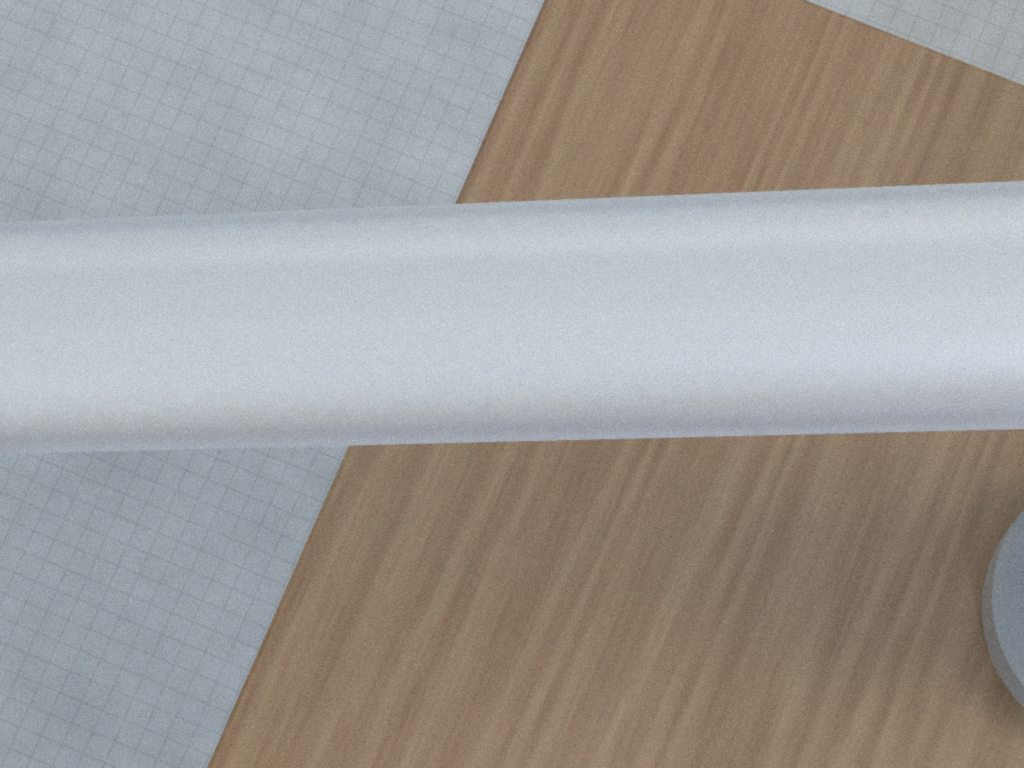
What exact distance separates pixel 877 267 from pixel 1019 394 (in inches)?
1.97

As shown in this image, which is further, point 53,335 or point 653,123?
point 653,123

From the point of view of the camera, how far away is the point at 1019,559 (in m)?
1.276

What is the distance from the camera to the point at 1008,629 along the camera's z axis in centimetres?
126.9

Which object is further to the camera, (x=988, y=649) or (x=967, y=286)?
(x=988, y=649)

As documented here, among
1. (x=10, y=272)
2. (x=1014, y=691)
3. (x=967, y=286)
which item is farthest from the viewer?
(x=1014, y=691)

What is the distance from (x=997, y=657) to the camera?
1285 millimetres

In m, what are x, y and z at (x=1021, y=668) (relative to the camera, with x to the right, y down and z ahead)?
(0.208, 0.116, 1.266)

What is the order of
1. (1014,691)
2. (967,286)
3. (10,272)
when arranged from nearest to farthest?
1. (967,286)
2. (10,272)
3. (1014,691)

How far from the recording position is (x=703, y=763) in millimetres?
1290

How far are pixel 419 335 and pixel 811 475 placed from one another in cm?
50.9

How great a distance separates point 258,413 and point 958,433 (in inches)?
21.11

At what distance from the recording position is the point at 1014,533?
1280 mm

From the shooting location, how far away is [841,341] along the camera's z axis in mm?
815

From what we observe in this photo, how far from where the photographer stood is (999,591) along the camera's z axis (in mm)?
1274

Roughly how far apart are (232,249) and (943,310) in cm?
19.6

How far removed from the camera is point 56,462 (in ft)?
7.275

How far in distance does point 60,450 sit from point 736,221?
0.674ft

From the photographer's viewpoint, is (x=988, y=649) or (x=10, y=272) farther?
(x=988, y=649)

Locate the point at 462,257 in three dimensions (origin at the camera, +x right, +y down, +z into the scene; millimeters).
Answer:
(-13, -34, 839)

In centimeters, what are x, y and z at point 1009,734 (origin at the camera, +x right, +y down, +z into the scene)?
(20.7, 14.6, 129.3)

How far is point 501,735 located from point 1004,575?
0.218m

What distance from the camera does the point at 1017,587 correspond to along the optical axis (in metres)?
1.273
